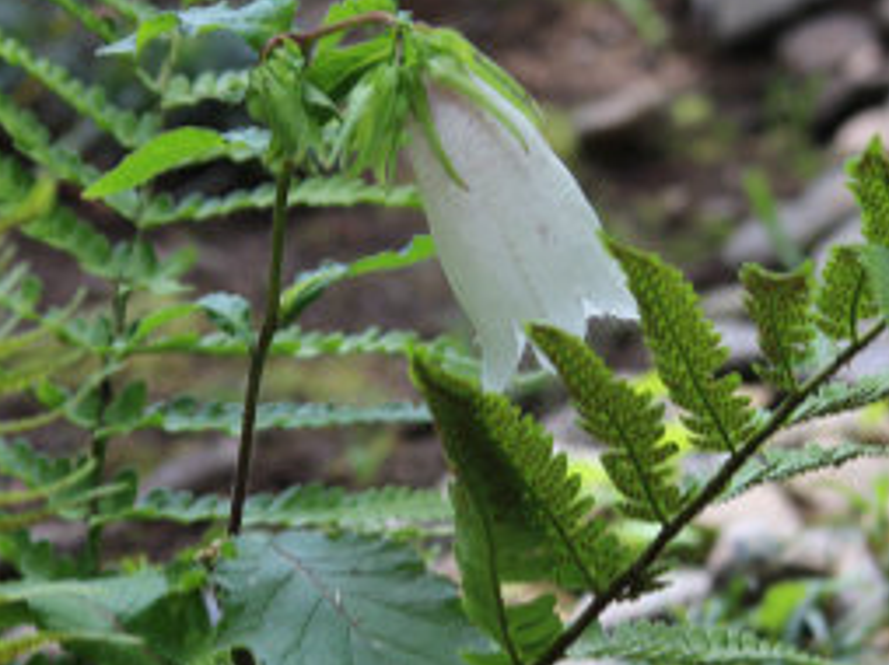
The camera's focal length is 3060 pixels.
**Question:** For a two-finger grasp, how wide is the drooping white flower located at (509, 225)? Give it in cm. Answer in JSON.
**Answer:** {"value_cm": 2.7}

**Question:** the depth at the flower stem located at (236, 526)? Give it in cm. Answer in JSON.
**Answer:** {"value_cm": 56.1}

